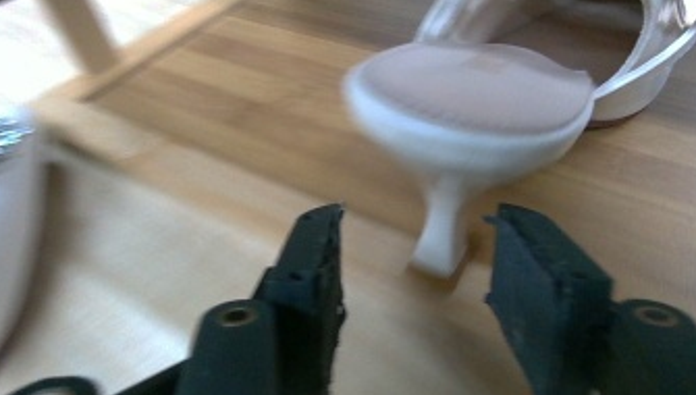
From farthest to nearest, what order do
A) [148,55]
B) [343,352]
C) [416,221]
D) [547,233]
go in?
1. [148,55]
2. [416,221]
3. [343,352]
4. [547,233]

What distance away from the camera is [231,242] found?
0.169m

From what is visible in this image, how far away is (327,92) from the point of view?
0.722 ft

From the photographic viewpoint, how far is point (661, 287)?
13.3 centimetres

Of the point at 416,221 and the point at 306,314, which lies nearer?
the point at 306,314

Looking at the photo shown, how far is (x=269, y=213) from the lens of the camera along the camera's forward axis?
6.55 inches

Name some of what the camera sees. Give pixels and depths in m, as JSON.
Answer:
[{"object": "bottom shelf", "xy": [273, 115], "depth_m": 0.211}]

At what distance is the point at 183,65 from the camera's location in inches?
9.77

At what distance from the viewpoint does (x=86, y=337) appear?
0.148 m

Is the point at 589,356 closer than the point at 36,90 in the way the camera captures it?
Yes

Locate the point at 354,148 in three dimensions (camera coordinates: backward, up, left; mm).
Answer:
(-190, 20, -3)

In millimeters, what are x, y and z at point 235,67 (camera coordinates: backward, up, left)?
(-243, 68, 58)

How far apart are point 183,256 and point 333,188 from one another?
0.060 m

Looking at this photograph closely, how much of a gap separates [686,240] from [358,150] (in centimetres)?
12.4

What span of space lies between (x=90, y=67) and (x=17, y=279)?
5.00 inches

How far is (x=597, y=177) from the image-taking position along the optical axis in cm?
16.6

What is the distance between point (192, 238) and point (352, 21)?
0.163 metres

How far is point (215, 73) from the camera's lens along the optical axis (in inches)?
9.46
